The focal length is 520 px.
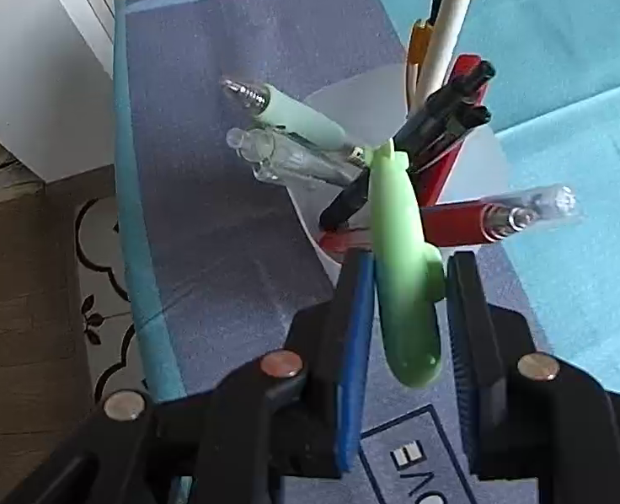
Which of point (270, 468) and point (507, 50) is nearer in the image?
point (270, 468)

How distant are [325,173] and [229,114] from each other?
0.474ft

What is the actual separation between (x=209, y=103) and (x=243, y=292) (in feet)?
0.364

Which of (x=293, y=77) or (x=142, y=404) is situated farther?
(x=293, y=77)

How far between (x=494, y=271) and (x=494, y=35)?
0.471 ft

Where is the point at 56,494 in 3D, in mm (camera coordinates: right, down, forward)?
(-38, 37, 63)

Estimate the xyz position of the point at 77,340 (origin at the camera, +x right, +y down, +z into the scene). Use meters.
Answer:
(-0.397, 0.164, 0.811)

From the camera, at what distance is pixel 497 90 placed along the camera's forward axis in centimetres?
26.2

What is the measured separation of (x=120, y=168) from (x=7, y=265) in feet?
2.505

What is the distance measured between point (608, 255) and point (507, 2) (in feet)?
0.561

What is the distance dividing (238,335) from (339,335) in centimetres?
15.7

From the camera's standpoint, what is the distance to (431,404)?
223 mm

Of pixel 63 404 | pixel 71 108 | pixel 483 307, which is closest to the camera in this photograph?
pixel 483 307

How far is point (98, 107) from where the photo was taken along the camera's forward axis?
66.6 centimetres

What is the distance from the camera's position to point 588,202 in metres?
0.236

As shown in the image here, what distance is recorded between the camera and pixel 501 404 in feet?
0.249

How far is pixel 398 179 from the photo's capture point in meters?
0.133

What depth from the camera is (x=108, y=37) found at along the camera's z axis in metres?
0.598

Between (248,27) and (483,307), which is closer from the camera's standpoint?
(483,307)

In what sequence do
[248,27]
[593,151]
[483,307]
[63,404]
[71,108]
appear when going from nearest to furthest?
[483,307]
[593,151]
[248,27]
[71,108]
[63,404]

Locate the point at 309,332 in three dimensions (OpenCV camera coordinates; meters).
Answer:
(0.000, 0.015, 0.099)

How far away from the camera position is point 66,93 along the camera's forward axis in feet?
2.035

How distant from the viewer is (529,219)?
12.4 cm
